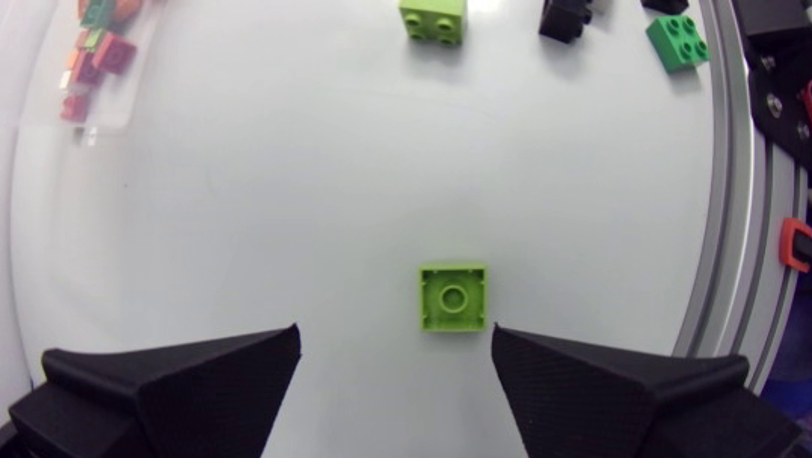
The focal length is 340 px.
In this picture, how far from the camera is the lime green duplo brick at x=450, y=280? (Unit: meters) 0.163 m
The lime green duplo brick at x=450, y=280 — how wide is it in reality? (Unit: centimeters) 3.2 cm
